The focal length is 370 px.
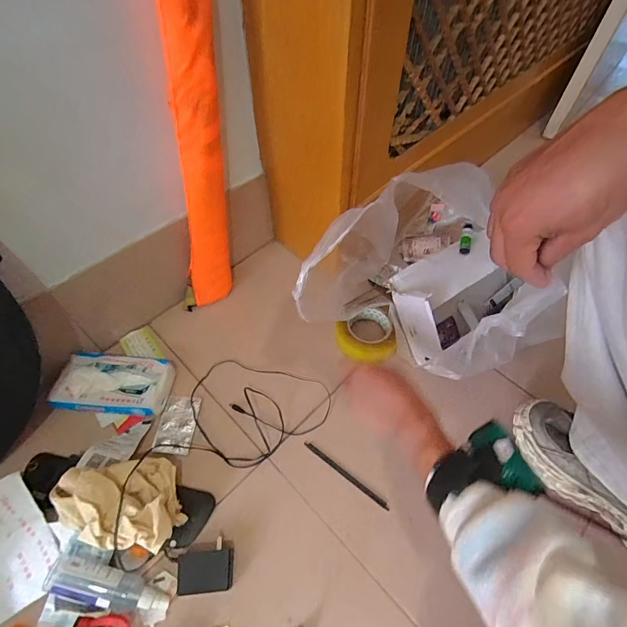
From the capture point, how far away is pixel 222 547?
50.2cm

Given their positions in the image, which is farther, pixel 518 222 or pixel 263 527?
pixel 263 527

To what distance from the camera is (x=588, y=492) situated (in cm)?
52.5

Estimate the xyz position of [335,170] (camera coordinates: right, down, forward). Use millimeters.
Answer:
(34, -223, 580)

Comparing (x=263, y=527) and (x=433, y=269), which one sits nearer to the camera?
(x=263, y=527)

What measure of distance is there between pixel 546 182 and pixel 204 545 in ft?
1.88

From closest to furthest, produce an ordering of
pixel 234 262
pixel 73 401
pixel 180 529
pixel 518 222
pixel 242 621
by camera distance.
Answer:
pixel 518 222 < pixel 242 621 < pixel 180 529 < pixel 73 401 < pixel 234 262

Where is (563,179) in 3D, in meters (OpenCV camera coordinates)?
(0.160, -0.086, 0.239)

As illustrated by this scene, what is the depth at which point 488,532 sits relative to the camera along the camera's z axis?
0.28m

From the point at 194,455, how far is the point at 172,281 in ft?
1.11

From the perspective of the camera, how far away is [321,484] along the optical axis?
1.857 ft

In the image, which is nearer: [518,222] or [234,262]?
[518,222]

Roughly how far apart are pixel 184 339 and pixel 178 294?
0.10m

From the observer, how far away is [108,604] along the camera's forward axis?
1.476 feet

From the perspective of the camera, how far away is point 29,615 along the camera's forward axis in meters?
0.46

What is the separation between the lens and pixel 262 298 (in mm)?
752

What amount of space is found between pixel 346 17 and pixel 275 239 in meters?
0.46

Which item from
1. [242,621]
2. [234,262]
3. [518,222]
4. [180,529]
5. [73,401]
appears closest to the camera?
[518,222]

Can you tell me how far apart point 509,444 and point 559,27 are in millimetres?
972

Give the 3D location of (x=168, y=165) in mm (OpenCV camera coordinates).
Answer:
(-237, -241, 608)

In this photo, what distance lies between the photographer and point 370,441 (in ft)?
1.94

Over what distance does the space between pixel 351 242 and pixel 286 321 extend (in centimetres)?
19.3

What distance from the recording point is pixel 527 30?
2.389ft
